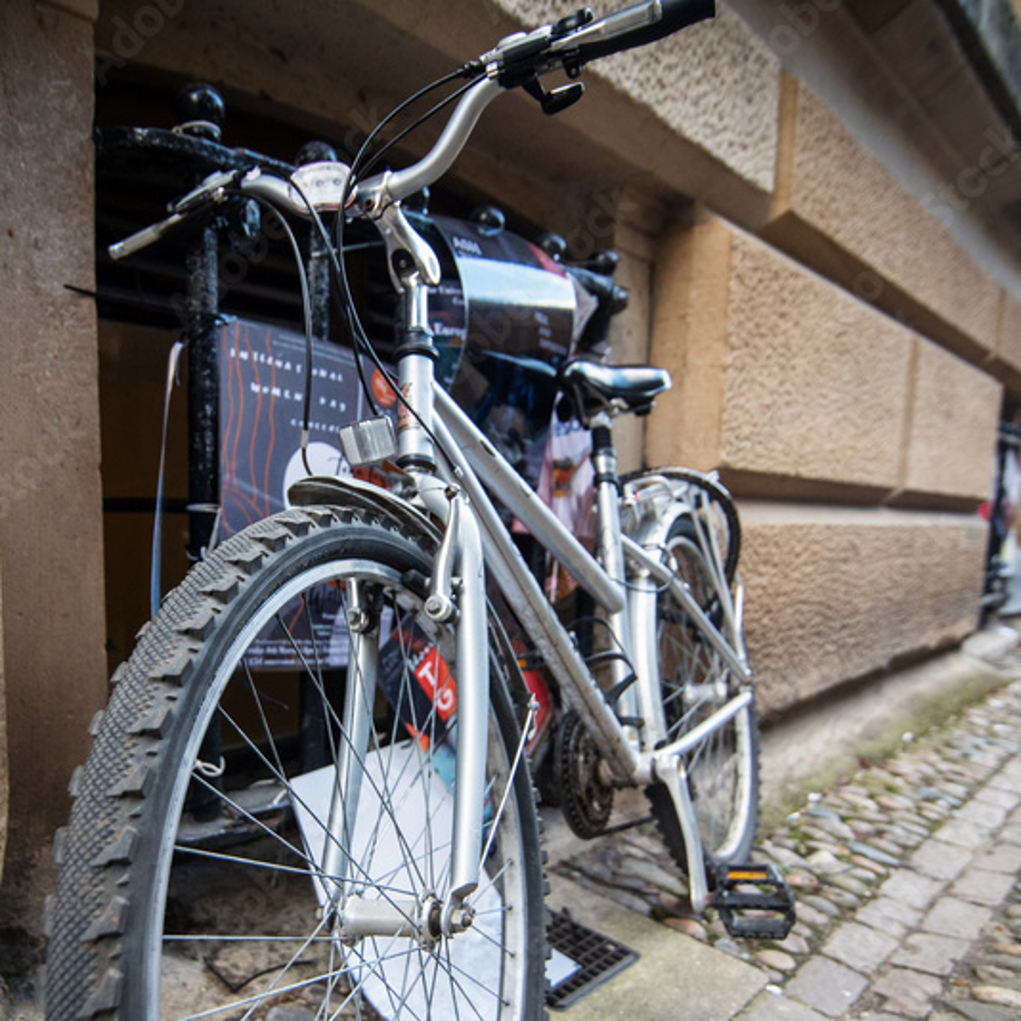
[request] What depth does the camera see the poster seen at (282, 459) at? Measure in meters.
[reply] about 1.026 meters
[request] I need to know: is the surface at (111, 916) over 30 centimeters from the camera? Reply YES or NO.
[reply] YES
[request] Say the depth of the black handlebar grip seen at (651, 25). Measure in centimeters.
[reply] about 62.7 centimeters
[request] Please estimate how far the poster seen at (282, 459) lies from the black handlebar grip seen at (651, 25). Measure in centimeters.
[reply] about 54.1 centimeters
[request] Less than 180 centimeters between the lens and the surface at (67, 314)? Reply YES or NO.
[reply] YES
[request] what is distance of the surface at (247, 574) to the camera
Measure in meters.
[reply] about 0.601 meters
